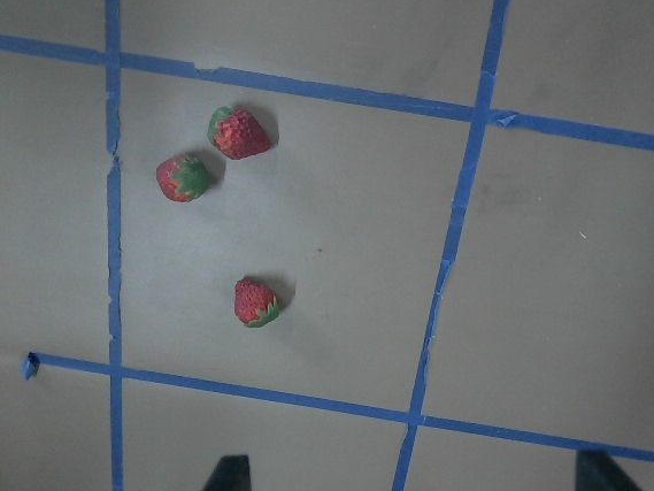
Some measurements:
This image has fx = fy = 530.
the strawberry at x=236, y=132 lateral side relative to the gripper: Left
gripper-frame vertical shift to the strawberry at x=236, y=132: Up 5.0 in
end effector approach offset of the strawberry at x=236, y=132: 7.3 in
